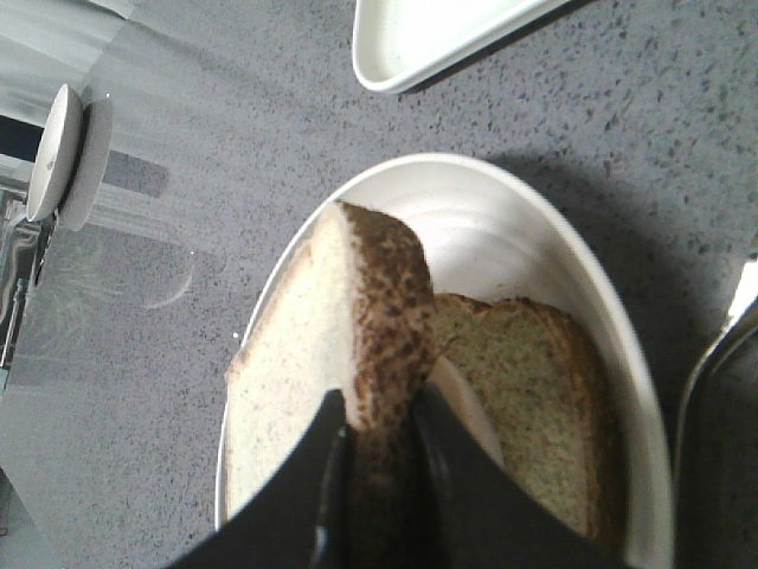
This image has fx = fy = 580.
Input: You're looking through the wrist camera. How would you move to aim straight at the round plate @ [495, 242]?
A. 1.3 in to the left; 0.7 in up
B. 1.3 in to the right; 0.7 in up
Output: B
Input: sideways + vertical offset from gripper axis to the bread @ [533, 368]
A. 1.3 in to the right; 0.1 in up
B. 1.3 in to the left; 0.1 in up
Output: A
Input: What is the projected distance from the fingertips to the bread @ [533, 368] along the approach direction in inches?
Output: 0.9 in
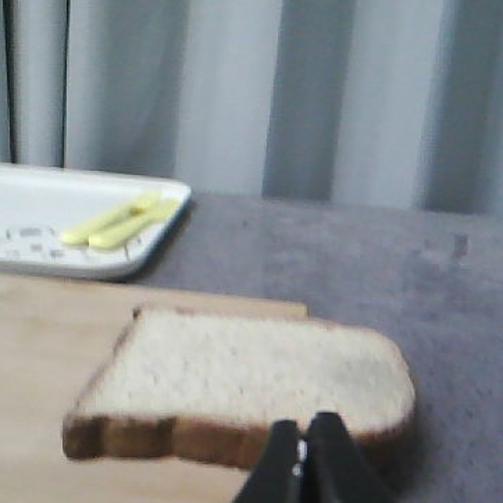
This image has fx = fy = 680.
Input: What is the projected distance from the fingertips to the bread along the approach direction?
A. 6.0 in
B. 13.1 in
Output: A
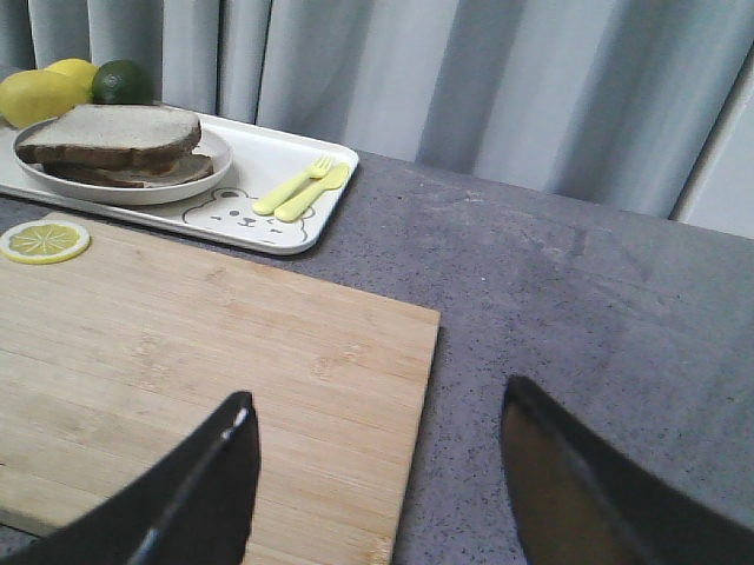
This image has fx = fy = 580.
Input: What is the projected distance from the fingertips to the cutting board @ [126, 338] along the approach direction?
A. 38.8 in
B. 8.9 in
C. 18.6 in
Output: B
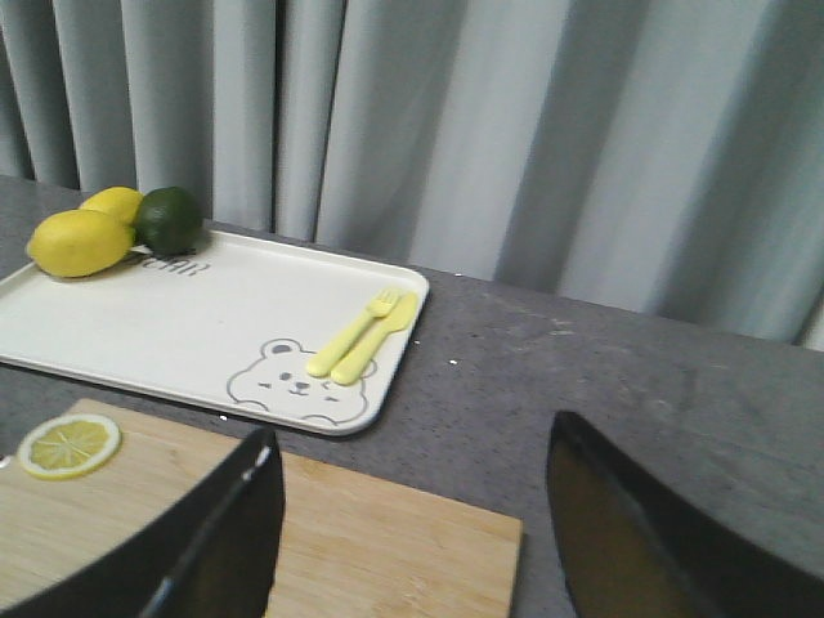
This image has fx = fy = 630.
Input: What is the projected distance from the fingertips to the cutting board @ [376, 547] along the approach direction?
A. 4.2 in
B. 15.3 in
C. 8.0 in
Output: C
